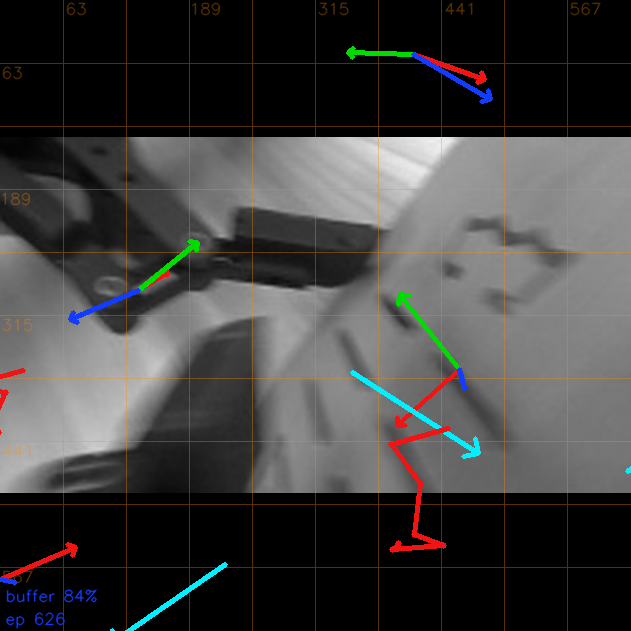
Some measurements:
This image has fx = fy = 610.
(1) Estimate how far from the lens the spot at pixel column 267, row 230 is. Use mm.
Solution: Maybe 153 mm.
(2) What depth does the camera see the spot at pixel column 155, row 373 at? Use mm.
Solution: Roughly 226 mm.
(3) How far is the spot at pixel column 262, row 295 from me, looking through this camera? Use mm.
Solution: About 207 mm.
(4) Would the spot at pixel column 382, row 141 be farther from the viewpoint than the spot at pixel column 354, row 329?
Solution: Yes.
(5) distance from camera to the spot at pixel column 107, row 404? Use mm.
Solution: It's 237 mm away.
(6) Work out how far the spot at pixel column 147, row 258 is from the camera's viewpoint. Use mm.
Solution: It's roughly 153 mm from the lens.
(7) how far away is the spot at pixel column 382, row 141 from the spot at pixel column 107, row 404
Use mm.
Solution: They're about 141 mm apart.
